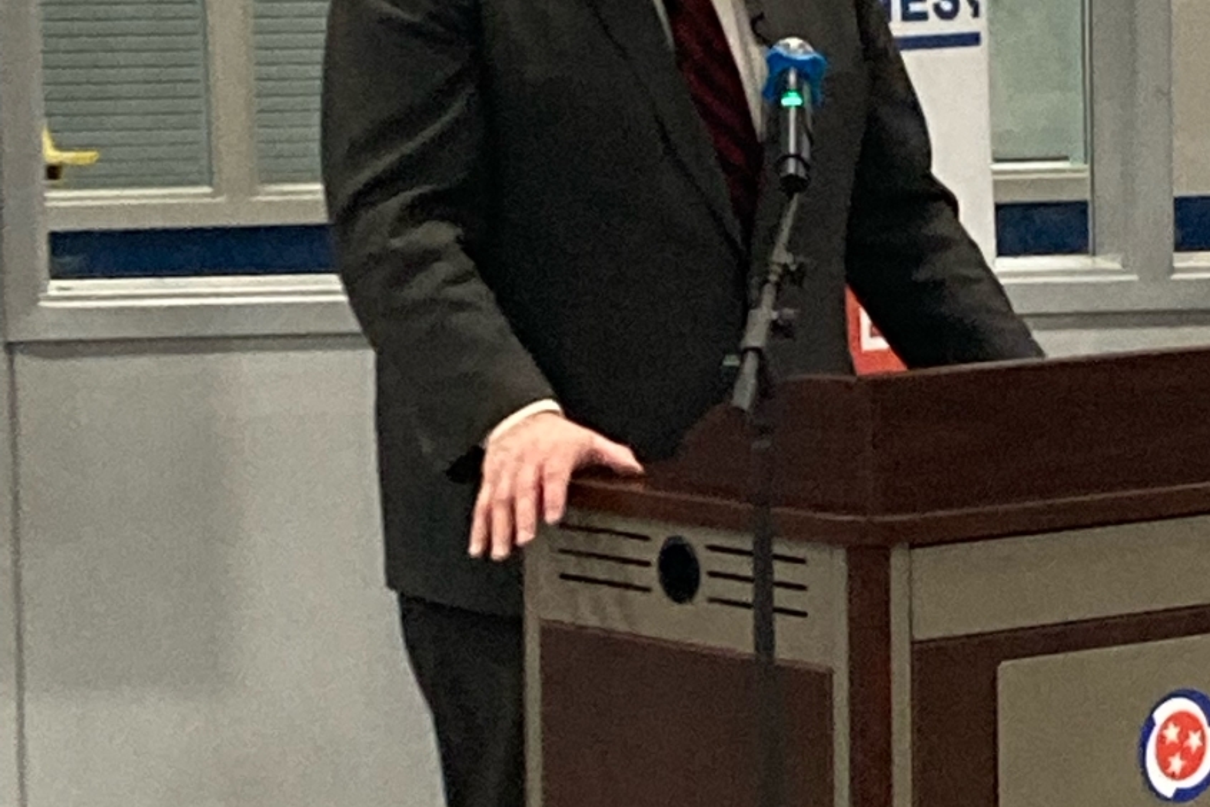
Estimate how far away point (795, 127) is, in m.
3.01
